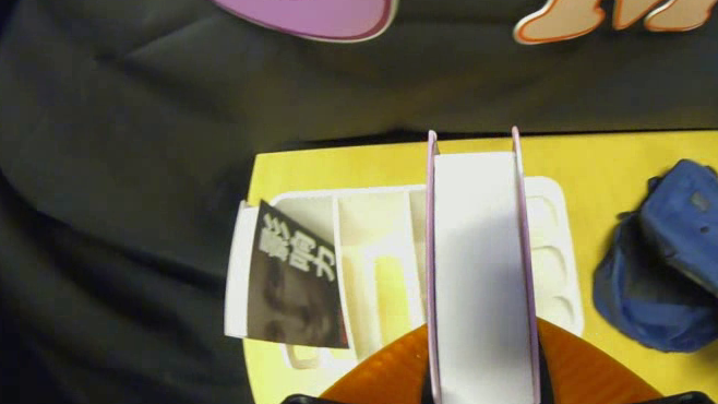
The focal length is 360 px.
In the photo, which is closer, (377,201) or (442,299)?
(442,299)

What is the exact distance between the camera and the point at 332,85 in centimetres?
44.8

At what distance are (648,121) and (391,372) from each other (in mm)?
739

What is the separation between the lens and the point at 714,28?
0.737 ft

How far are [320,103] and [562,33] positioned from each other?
13.53 inches

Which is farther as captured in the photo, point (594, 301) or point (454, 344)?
point (594, 301)

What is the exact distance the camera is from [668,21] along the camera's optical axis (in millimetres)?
241

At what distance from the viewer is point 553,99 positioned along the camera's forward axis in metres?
0.460

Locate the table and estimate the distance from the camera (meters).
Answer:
(621, 162), 0.547 meters

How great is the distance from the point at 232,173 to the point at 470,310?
609mm

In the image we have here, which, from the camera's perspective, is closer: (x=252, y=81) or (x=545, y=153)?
(x=252, y=81)

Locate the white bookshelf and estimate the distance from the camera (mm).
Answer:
[375, 265], 543 mm

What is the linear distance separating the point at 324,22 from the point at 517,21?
20.4 centimetres

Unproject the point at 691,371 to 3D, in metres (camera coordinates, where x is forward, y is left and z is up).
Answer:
(0.335, -0.526, -0.381)

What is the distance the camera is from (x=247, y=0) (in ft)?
0.929

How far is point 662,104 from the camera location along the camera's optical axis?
434 mm

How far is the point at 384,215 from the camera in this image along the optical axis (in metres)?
0.463

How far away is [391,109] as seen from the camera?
51.3cm

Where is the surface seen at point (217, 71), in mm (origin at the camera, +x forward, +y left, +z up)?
(401, 199, 175)
